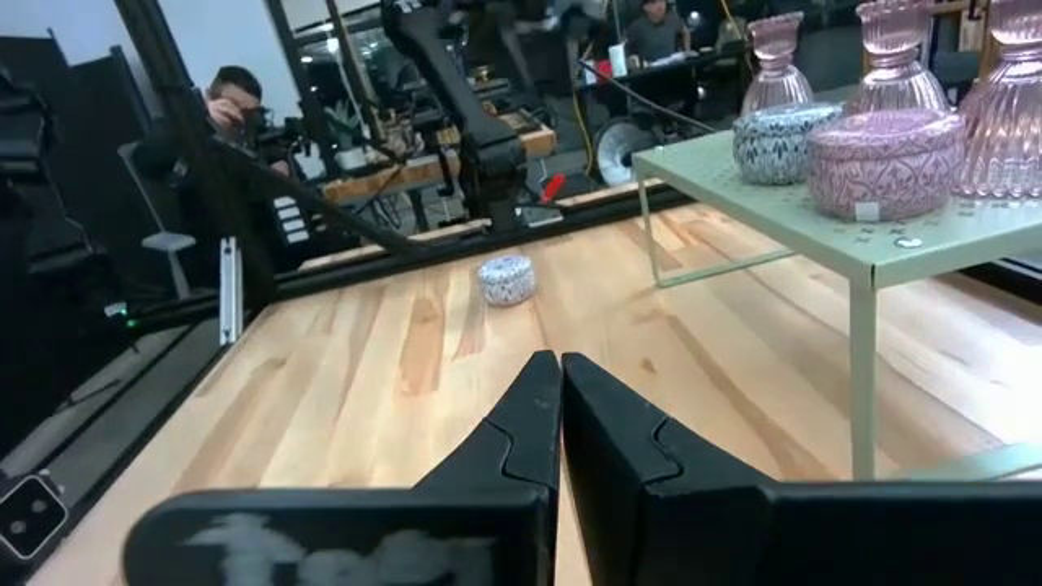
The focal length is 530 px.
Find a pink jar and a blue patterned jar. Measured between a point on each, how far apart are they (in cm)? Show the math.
Pink jar: pixel (884, 155), depth ≈ 22.5 cm
Blue patterned jar: pixel (772, 131), depth ≈ 30.6 cm
Offset in the image plane ≈ 3.6 cm
Depth offset = 30.6 - 22.5 = 8.1 cm
Total distance = √(offset in the image plane² + depth offset²) = √(3.6² + 8.1²) = 8.9 cm
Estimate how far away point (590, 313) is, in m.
0.522
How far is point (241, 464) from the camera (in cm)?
41.7
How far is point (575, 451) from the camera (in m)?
0.090
